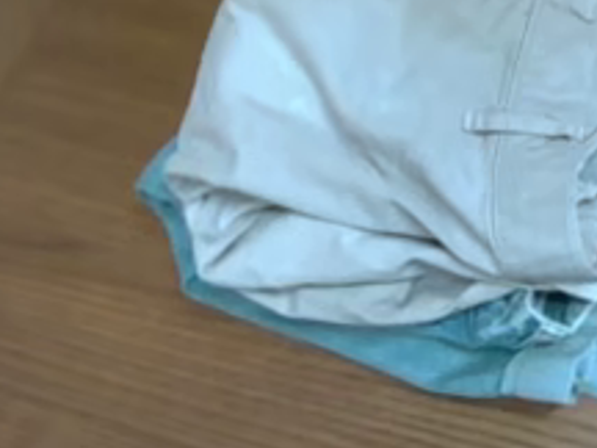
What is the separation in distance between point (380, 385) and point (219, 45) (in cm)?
18.8

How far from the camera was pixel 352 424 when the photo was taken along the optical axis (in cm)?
45.5

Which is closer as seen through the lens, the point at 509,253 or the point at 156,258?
the point at 509,253

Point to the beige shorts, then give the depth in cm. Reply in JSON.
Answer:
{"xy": [479, 123], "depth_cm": 40.7}

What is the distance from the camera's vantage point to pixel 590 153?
1.299ft

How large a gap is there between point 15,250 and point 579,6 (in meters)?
0.34

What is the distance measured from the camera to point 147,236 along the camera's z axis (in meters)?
0.53

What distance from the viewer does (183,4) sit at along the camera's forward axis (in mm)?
600

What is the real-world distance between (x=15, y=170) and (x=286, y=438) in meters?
0.24

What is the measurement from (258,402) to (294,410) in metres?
0.02

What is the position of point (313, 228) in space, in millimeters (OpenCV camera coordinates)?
(8, 2, 419)

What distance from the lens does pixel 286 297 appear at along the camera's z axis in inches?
17.30

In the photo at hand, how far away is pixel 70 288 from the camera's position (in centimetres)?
53.1

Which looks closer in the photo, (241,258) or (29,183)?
(241,258)

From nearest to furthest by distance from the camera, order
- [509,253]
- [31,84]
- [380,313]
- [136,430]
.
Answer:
[509,253], [380,313], [136,430], [31,84]

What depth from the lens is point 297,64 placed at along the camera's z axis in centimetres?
44.2

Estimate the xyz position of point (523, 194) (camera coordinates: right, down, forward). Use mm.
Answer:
(97, -12, 378)

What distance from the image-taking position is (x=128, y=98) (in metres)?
0.58
